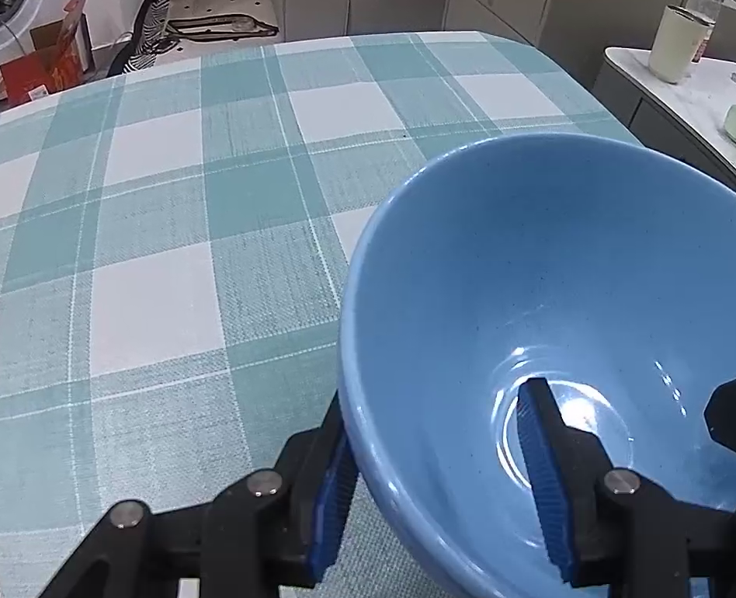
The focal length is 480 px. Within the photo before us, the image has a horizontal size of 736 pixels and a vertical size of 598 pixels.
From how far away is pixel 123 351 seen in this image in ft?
0.726

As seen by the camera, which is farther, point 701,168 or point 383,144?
point 701,168

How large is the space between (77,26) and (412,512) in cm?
160.5

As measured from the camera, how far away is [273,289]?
0.248 meters

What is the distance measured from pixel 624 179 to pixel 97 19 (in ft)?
5.340

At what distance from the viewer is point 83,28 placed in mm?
1144

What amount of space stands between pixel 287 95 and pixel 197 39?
1339mm

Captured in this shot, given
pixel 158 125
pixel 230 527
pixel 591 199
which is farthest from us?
pixel 158 125

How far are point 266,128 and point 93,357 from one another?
0.671ft

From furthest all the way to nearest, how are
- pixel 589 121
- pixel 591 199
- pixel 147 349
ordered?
pixel 589 121 → pixel 147 349 → pixel 591 199

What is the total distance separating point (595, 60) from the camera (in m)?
0.789

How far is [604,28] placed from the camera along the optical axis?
2.390ft

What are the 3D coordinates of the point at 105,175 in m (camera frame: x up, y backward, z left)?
(0.084, -0.298, 0.193)

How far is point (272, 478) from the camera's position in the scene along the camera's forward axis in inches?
3.31

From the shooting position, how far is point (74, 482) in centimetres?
17.9

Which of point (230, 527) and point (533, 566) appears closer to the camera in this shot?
point (230, 527)

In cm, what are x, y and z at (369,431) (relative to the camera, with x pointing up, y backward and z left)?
(-2.4, -8.5, 0.0)

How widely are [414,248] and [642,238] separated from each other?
95 mm

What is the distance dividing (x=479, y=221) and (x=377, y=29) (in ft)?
4.464

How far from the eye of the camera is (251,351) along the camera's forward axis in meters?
0.226

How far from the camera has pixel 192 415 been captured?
205 millimetres

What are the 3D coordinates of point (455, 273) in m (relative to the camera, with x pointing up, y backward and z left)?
(0.008, -0.148, -0.027)

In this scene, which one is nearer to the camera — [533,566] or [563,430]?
[563,430]
